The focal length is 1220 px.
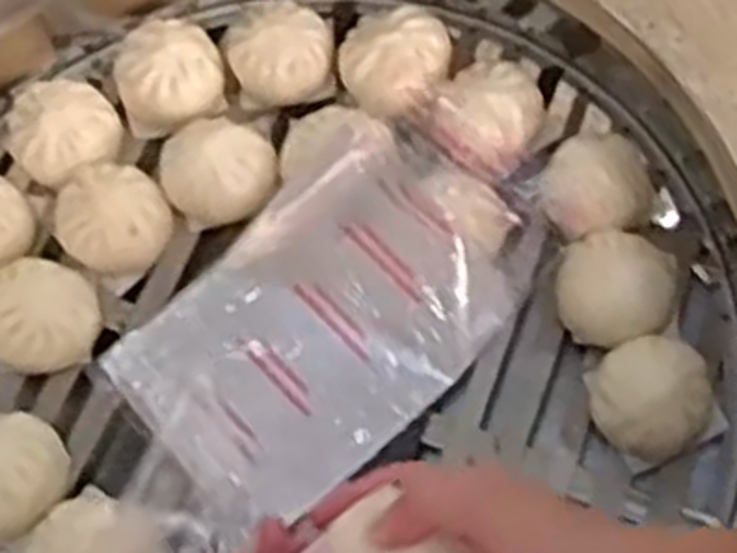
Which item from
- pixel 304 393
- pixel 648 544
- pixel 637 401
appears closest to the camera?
pixel 648 544

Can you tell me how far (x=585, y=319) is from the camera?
0.704 m

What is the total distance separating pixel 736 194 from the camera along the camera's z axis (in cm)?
66.7

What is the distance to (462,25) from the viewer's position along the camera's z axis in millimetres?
830

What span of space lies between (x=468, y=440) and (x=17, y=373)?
282 mm

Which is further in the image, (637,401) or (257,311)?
(257,311)

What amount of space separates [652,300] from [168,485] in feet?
0.975

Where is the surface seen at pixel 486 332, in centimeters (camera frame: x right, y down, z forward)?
(7.0, 3.3, 72.2)

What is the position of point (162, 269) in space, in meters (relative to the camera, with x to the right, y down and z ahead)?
(-0.130, -0.005, 0.793)

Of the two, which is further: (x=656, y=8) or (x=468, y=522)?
(x=656, y=8)

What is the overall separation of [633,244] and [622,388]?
90mm

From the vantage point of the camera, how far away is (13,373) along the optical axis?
2.543ft

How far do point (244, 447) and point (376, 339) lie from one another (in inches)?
3.90

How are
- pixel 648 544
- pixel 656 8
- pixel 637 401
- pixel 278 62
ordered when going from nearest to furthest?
pixel 648 544
pixel 637 401
pixel 278 62
pixel 656 8

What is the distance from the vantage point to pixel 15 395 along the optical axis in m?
0.778

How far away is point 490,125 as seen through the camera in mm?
753

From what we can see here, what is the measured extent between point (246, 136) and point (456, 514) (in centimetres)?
34.4

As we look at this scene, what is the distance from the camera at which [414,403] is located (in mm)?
713

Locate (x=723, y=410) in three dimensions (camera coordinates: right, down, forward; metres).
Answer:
(0.206, 0.078, 0.696)

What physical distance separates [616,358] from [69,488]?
1.064ft

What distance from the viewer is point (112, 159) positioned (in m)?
0.795

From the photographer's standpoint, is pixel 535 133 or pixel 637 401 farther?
pixel 535 133

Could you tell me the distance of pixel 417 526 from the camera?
516 mm
